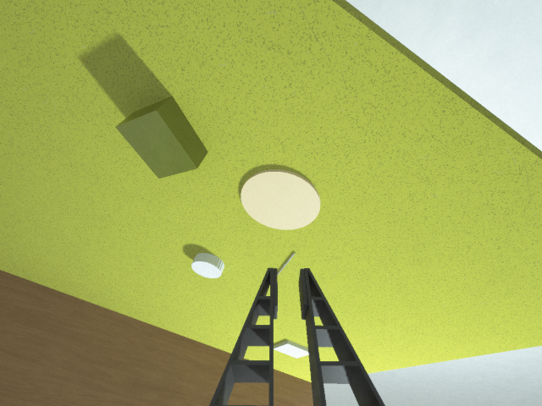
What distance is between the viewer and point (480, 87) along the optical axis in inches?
32.04

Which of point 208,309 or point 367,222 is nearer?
point 367,222

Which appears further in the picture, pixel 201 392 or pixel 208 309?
pixel 201 392

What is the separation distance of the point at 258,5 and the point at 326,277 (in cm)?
34.7

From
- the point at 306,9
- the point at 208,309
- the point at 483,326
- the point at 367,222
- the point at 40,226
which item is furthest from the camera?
the point at 208,309

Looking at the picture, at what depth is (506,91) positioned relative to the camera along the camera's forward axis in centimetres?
80.8

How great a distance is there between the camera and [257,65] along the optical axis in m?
0.203

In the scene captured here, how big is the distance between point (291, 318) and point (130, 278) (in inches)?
13.57

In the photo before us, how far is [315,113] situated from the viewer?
0.221 m

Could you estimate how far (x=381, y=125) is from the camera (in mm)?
218

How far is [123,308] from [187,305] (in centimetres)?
23.1

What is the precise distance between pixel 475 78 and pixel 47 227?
116.0 cm

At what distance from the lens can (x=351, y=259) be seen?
0.354 meters

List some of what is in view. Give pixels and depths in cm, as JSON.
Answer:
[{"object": "tile", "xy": [291, 348], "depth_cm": 63.6}, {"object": "coaster", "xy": [280, 199], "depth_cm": 29.4}, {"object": "block", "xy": [163, 138], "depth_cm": 23.3}, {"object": "cap", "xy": [207, 266], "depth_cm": 40.9}]

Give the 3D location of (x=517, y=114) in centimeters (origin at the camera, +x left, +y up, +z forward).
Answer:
(-80.5, 29.0, 84.8)

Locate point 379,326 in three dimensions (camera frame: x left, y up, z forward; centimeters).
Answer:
(-20.2, -23.0, 48.1)

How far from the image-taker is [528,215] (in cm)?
25.2

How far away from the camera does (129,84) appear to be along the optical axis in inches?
9.23
